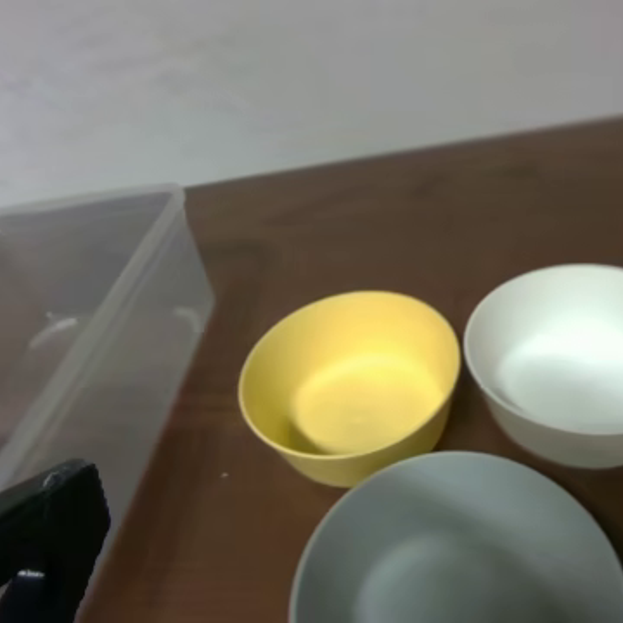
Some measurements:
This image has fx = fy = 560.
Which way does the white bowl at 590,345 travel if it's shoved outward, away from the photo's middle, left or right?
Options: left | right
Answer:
right
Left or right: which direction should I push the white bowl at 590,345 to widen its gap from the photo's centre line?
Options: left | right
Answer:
right
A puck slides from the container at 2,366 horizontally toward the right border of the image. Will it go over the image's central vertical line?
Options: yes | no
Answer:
yes
